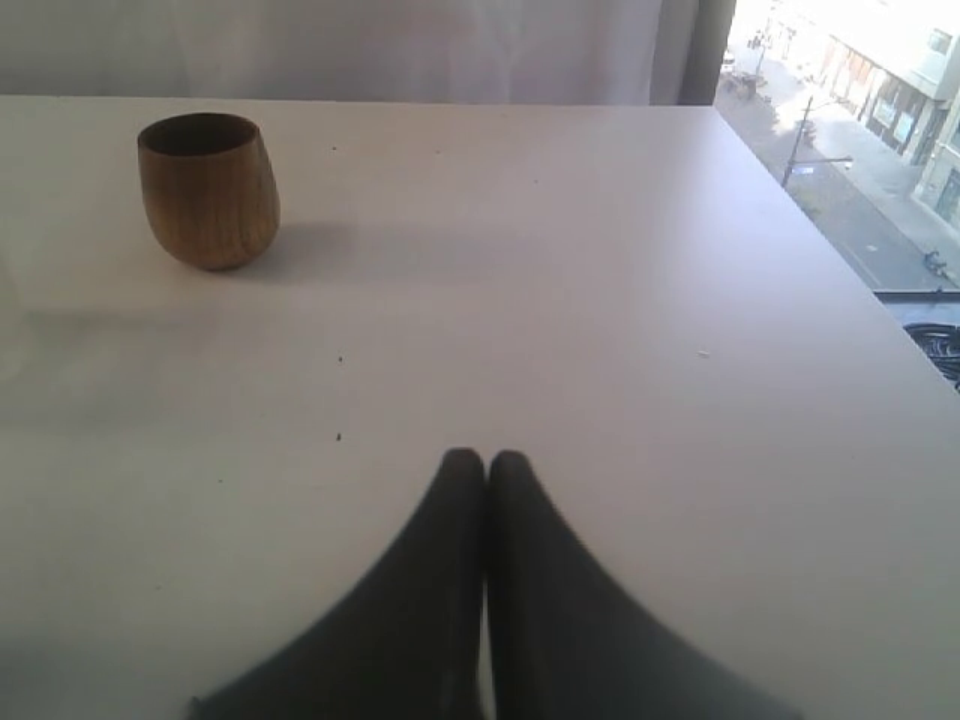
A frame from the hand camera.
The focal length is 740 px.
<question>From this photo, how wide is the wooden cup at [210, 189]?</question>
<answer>7.6 cm</answer>
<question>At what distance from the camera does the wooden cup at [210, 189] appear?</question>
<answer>41.7 cm</answer>
